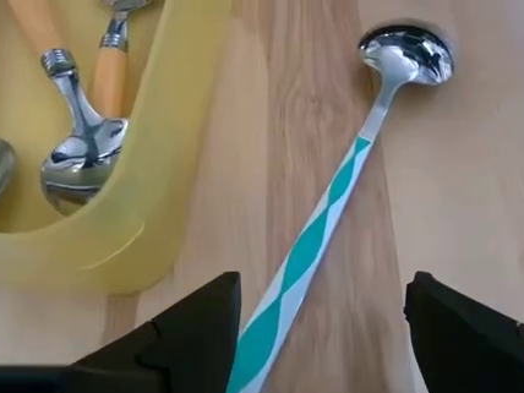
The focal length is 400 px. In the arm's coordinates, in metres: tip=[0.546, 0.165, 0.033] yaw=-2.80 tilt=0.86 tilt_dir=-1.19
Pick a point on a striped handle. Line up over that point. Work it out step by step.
Striped handle: pixel (261, 340)
Spot straight below the gripper: (321, 318)
Error right in the picture ≈ -0.018 m
Error up in the picture ≈ -0.009 m
Picture right, in the arm's axes = (cos(yaw), sin(yaw)) = (cos(-2.80), sin(-2.80)) = (-0.942, -0.335)
Picture up, in the arm's axes = (-sin(yaw), cos(yaw)) = (0.335, -0.942)
Move = error right × picture right + error up × picture up = -0.018 × (-0.942, -0.335) + (-0.009) × (0.335, -0.942) = (0.014, 0.015) m
Target = tip + move = (0.546, 0.165) + (0.014, 0.015) = (0.560, 0.180) m
Length of the move = √(0.014² + 0.015²) = 0.021 m
Lined up before the move (within 0.02 m)? 0.021 ≥ 0.02, so no
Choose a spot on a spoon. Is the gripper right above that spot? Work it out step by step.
Spoon: pixel (405, 50)
Spot straight below the gripper: (321, 318)
Error right in the picture ≈ 0.039 m
Error up in the picture ≈ 0.108 m
Picture right, in the arm's axes = (cos(yaw), sin(yaw)) = (cos(-2.80), sin(-2.80)) = (-0.942, -0.335)
Picture up, in the arm's axes = (-sin(yaw), cos(yaw)) = (0.335, -0.942)
Move = error right × picture right + error up × picture up = 0.039 × (-0.942, -0.335) + 0.108 × (0.335, -0.942) = (-0.001, -0.115) m
Target = tip + move = (0.546, 0.165) + (-0.001, -0.115) = (0.545, 0.050) m
Length of the move = √((-0.001)² + (-0.115)²) = 0.115 m
Lined up (within 0.02 m)? 0.115 ≥ 0.02, so no
